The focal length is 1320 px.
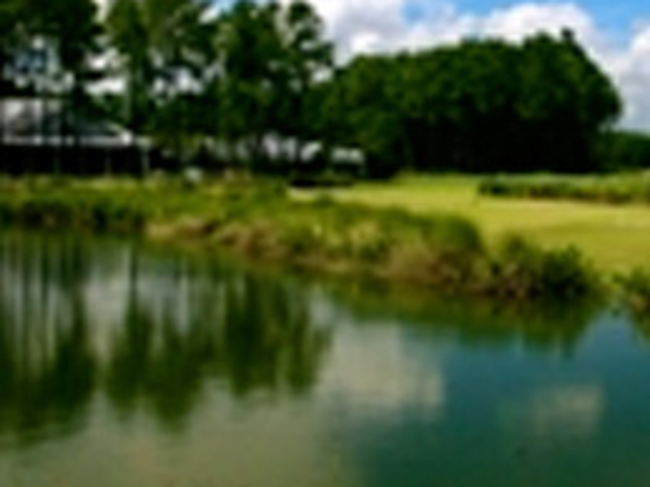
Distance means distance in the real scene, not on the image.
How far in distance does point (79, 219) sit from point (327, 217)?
14.2 m

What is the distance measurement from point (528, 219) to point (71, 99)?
40.4 meters

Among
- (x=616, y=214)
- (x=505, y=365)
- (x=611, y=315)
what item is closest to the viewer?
(x=505, y=365)

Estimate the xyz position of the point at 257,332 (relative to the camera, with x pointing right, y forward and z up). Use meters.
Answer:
(-1.03, 21.24, -1.39)

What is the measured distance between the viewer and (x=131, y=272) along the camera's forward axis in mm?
30874

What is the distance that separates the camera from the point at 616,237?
107 feet

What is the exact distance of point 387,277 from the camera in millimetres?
28510

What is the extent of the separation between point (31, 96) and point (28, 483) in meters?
66.5

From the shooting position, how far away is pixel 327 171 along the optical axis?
76.9 m

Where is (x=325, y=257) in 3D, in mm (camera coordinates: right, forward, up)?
(33, 31616, -320)

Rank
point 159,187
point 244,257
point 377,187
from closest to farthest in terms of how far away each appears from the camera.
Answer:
point 244,257 < point 159,187 < point 377,187

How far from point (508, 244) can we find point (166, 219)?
58.6ft

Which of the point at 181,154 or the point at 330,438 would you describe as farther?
the point at 181,154

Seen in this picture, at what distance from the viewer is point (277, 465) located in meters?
12.3

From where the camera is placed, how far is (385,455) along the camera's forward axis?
12.7 metres

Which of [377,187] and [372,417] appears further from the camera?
[377,187]

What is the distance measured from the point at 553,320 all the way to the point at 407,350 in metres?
3.95

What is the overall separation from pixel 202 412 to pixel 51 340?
20.8 ft

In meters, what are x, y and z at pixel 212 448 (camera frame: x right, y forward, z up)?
(-1.06, 13.12, -1.96)

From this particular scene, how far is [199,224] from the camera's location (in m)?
38.9

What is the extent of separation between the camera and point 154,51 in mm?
72316

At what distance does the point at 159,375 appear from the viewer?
17532 millimetres

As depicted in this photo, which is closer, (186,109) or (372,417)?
(372,417)
